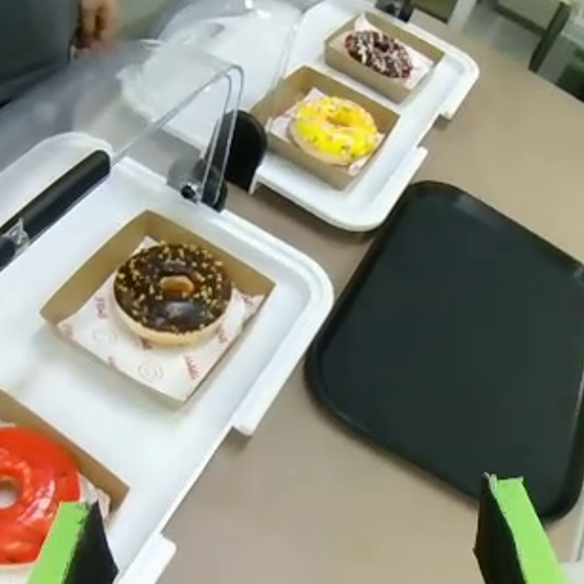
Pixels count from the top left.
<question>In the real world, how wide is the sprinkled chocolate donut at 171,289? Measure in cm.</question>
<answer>9.0 cm</answer>
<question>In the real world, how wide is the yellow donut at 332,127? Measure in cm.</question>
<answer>9.1 cm</answer>
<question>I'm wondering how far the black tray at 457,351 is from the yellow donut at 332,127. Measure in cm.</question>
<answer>26.9 cm</answer>
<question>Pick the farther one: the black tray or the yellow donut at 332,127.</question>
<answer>The yellow donut</answer>
